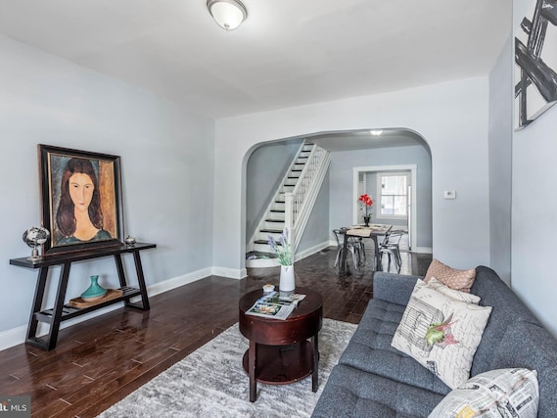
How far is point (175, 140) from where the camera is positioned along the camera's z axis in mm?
4261

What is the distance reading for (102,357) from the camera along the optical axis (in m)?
2.42

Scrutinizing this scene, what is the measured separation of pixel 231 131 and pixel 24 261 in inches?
128

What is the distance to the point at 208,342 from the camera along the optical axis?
2.68 m

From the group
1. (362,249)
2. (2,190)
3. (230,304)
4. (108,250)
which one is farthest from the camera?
(362,249)

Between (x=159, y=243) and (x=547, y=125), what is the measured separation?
4.01 meters

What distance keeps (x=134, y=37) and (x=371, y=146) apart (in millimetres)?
6085

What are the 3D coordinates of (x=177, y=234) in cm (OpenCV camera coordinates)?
(-148, 37, 435)

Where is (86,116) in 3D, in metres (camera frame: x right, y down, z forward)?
(-2.05, -0.98, 3.16)

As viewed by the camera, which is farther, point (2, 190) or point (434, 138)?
point (434, 138)

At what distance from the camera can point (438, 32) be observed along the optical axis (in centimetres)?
248

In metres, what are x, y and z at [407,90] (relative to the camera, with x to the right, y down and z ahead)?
(1.57, -1.44, 3.64)

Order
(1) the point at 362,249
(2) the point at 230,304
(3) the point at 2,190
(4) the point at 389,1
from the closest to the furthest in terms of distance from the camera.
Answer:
1. (4) the point at 389,1
2. (3) the point at 2,190
3. (2) the point at 230,304
4. (1) the point at 362,249

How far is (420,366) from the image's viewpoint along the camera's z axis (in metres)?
1.55

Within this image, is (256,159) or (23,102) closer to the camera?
(23,102)

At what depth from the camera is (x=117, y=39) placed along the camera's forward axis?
258 cm

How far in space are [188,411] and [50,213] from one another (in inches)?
87.2

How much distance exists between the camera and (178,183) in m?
4.33

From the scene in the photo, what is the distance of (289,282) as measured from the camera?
7.69 ft

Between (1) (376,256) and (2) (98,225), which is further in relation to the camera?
(1) (376,256)

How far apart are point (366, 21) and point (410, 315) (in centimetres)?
214

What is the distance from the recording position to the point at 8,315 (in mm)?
2601

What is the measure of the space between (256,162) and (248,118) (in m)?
1.68
